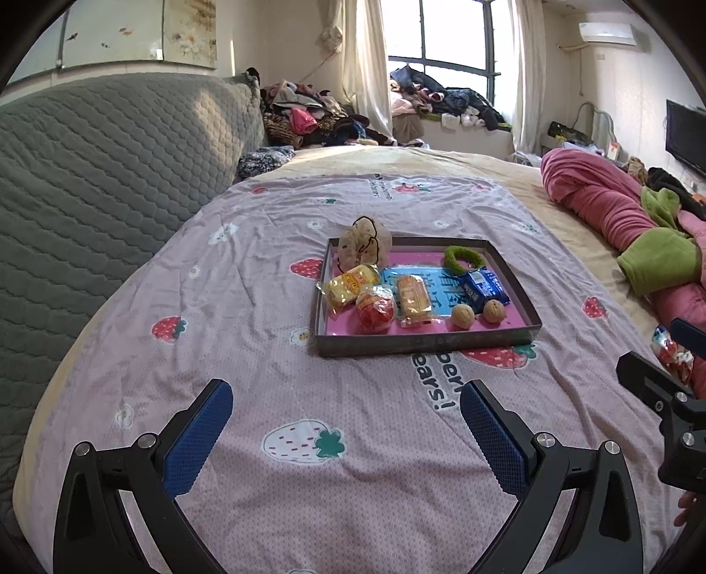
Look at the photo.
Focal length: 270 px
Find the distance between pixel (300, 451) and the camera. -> It's roughly 8.9 in from the lens.
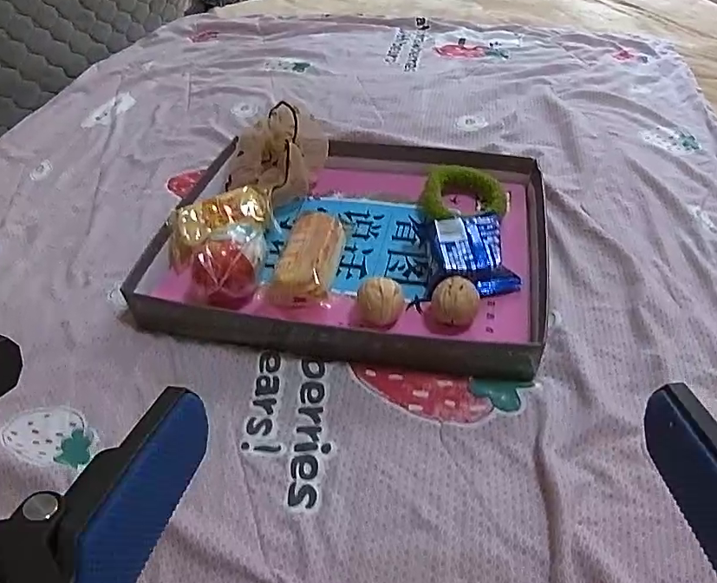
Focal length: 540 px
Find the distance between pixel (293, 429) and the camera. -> It's roughly 12.5 in from the lens.
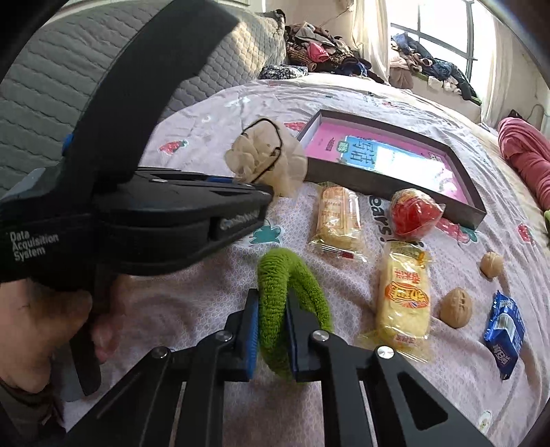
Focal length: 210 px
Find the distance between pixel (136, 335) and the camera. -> It's roughly 5.1 in from the lens.
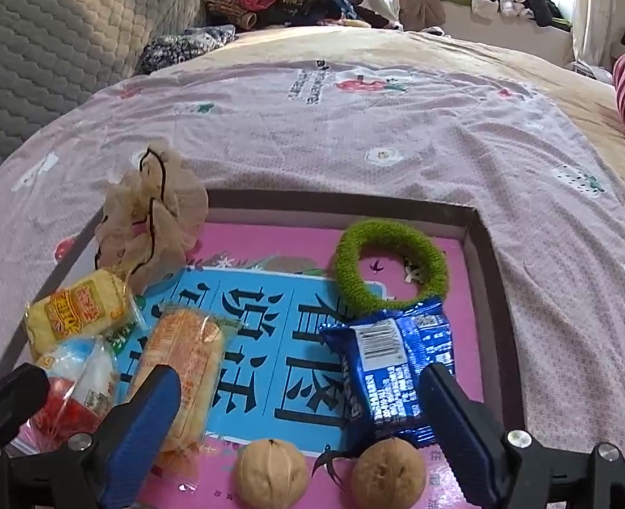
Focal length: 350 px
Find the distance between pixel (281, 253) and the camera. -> It's roughly 9.8 in from the lens.
